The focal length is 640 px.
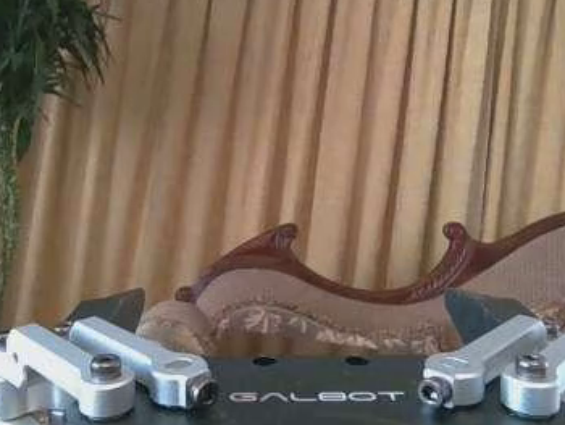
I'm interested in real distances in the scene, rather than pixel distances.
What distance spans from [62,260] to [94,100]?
679 millimetres

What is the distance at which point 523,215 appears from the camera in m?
2.696

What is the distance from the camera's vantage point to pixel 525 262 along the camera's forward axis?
6.977 feet

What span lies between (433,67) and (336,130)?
18.65 inches

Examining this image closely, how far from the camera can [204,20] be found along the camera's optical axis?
2600mm

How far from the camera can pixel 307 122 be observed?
2621mm

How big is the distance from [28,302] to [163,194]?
2.287 ft

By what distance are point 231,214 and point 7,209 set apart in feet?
3.004

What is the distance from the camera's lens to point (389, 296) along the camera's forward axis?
2146 mm

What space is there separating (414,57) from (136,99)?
1.168 metres

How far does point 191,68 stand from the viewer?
2612 millimetres

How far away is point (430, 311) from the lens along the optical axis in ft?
6.925

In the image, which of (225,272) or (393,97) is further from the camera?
(393,97)

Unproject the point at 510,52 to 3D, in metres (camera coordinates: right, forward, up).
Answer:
(0.957, 2.640, 0.673)

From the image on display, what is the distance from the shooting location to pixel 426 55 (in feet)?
8.501

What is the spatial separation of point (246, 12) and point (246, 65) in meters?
0.225

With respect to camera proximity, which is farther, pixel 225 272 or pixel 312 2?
pixel 312 2

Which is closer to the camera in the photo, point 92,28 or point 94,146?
point 92,28

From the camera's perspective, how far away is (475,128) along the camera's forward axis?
2.581 m

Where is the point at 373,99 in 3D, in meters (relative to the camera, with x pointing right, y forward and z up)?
(0.377, 2.626, 0.473)

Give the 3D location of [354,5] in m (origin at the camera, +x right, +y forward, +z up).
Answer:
(0.299, 2.600, 0.865)
